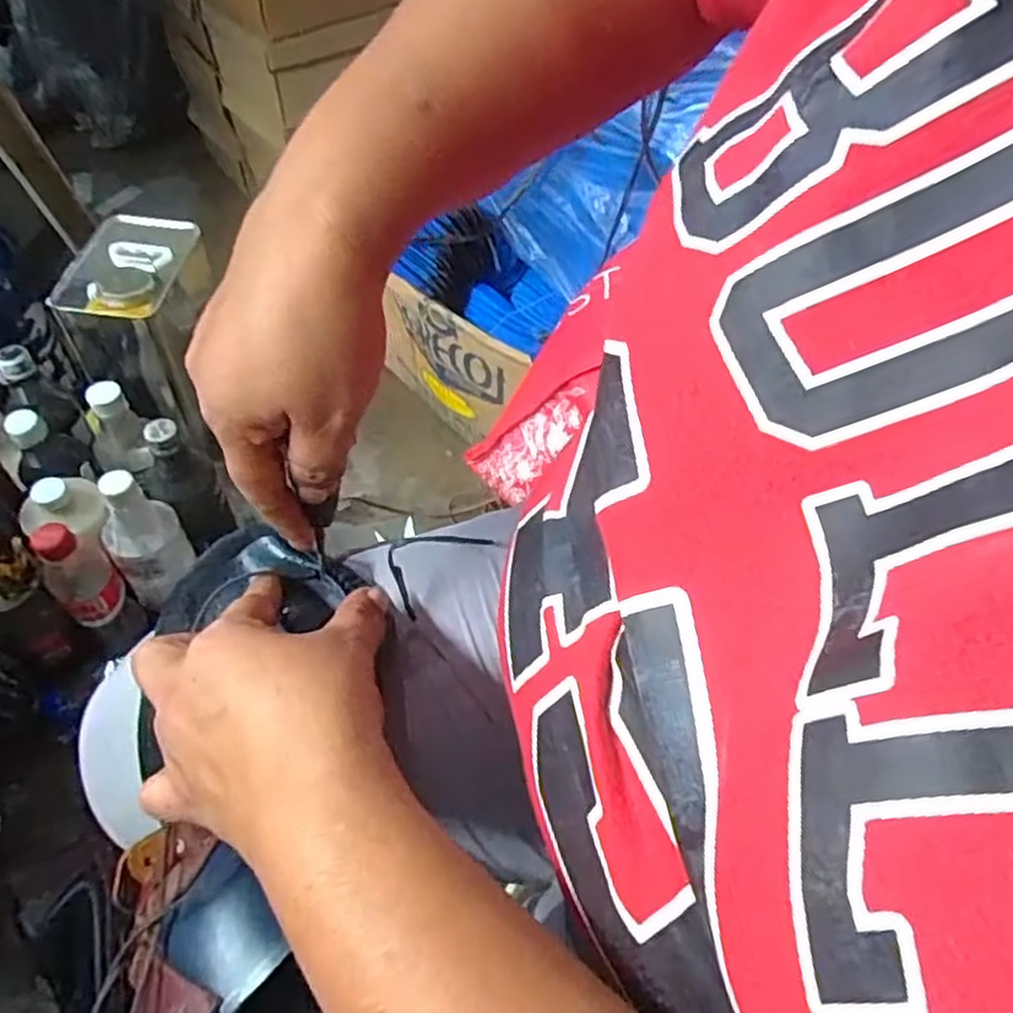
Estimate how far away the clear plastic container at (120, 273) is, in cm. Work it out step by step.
Opposite edges: (64, 271), (211, 286)
True size ~ 15.3 cm
Apparent size = sqrt((211 - 64)**2 + (286 - 271)**2) = 148 px
Focal length ~ 760 px
Distance = focal length * true size / apparent size = 760 * 15.3 / 148 = 78.6 cm
